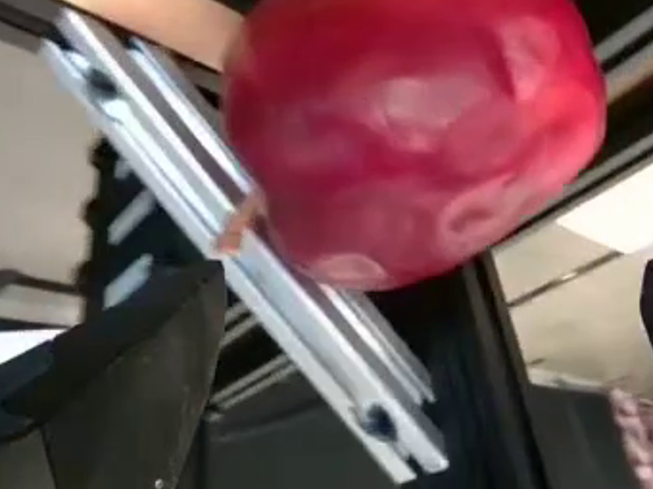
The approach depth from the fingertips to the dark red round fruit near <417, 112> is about 0.02 meters.
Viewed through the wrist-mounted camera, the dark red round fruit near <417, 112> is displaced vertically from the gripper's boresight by 0.03 meters up.
